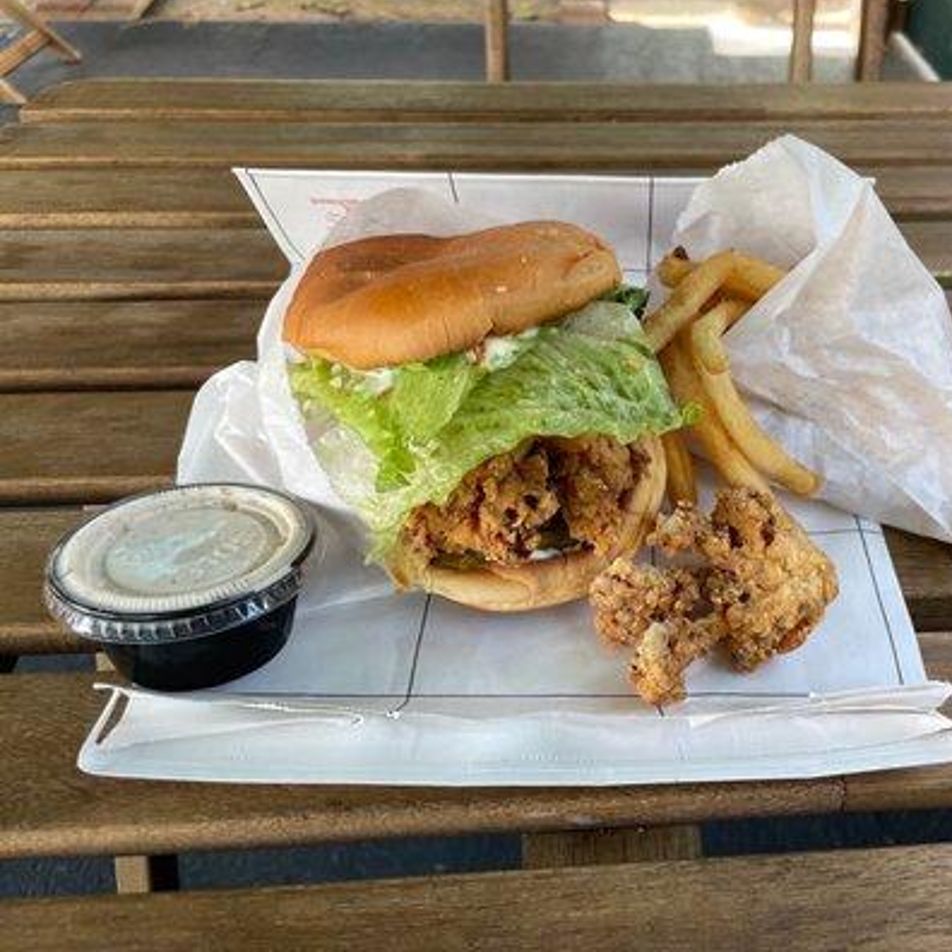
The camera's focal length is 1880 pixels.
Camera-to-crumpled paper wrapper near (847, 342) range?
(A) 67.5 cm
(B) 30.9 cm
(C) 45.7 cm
(A)

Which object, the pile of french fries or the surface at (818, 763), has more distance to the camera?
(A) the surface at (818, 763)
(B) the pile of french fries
(B)

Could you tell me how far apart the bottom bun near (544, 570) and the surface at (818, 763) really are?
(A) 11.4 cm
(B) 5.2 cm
(A)

